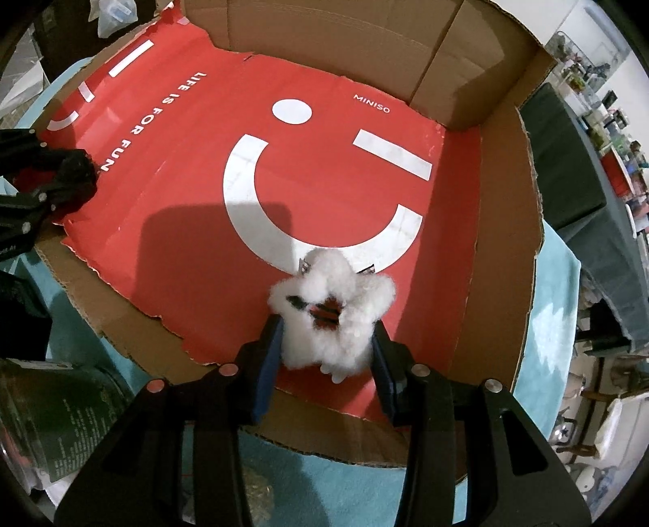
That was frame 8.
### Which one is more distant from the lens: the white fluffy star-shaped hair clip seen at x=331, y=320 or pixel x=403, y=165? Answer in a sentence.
As for the white fluffy star-shaped hair clip seen at x=331, y=320 and pixel x=403, y=165, the farther away is pixel x=403, y=165.

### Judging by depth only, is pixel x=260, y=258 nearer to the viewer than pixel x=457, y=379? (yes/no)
No

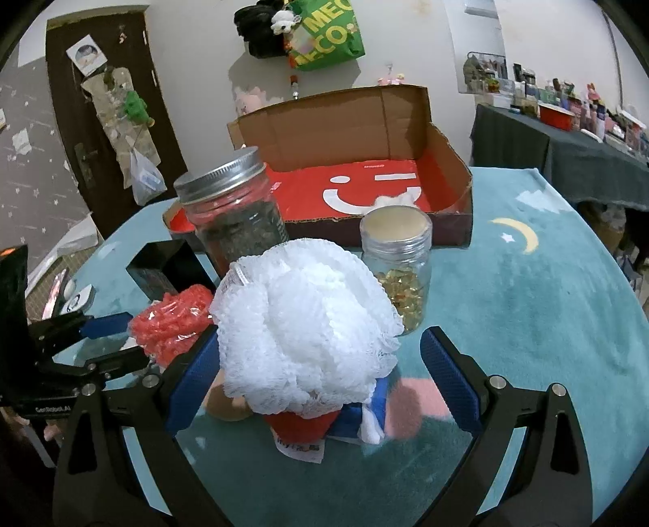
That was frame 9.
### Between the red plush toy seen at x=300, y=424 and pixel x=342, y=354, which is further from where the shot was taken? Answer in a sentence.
Ranking pixel x=342, y=354 and the red plush toy seen at x=300, y=424 by depth, the farther comes out as the red plush toy seen at x=300, y=424.

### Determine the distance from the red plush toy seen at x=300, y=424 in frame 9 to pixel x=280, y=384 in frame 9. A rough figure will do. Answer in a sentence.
The red plush toy seen at x=300, y=424 in frame 9 and pixel x=280, y=384 in frame 9 sit about 4 centimetres from each other.

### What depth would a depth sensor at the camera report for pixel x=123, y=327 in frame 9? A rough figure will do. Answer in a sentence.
The estimated depth of pixel x=123, y=327 in frame 9 from the camera is 17 centimetres.

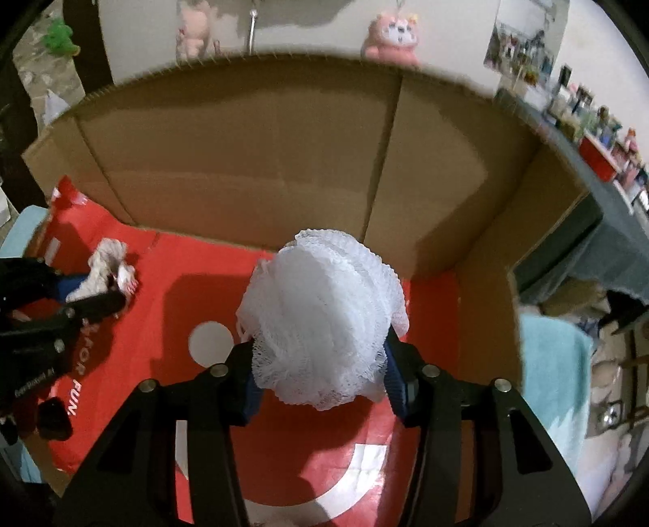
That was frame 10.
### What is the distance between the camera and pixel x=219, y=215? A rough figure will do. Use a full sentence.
The distance between the camera and pixel x=219, y=215 comes out to 16 centimetres.

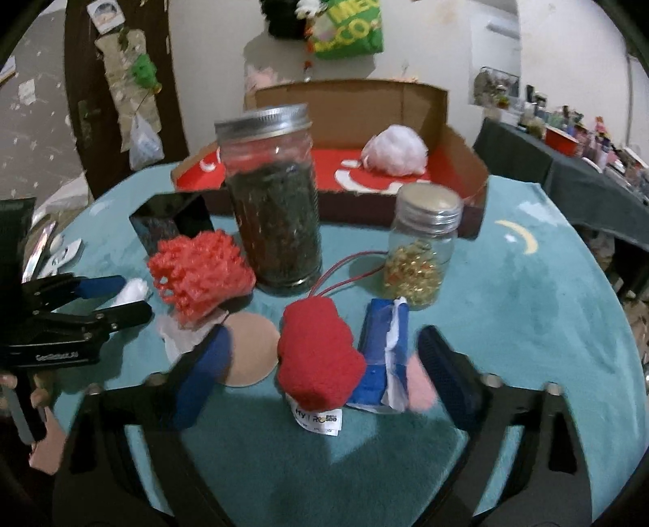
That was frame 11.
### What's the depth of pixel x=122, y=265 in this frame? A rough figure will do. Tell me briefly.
The camera is separated from pixel x=122, y=265 by 22 centimetres.

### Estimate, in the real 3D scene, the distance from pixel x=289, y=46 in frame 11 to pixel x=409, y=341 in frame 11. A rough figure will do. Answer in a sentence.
The estimated distance from pixel x=409, y=341 in frame 11 to pixel x=289, y=46 in frame 11 is 139 centimetres.

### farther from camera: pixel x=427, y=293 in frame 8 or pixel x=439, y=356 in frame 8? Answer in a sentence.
Of pixel x=427, y=293 in frame 8 and pixel x=439, y=356 in frame 8, the one with the larger depth is pixel x=427, y=293 in frame 8.

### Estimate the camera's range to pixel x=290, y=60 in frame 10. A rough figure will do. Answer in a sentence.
The picture puts pixel x=290, y=60 in frame 10 at a depth of 7 centimetres.

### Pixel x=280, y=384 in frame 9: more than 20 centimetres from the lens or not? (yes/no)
No

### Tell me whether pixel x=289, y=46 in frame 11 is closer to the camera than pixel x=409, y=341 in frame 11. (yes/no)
No

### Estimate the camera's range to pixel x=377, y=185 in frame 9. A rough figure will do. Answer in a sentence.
Pixel x=377, y=185 in frame 9 has a depth from the camera of 34 centimetres.

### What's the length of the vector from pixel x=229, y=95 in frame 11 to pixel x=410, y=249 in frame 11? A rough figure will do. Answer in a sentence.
Measured point to point, pixel x=229, y=95 in frame 11 and pixel x=410, y=249 in frame 11 are 153 centimetres apart.

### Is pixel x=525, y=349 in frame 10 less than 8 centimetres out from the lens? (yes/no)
No

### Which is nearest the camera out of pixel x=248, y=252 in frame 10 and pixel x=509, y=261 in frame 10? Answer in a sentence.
Looking at pixel x=248, y=252 in frame 10 and pixel x=509, y=261 in frame 10, what sits nearer the lens is pixel x=509, y=261 in frame 10.

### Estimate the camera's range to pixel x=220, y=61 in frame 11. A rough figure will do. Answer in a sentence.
Judging by eye, pixel x=220, y=61 in frame 11 is 103 centimetres from the camera.

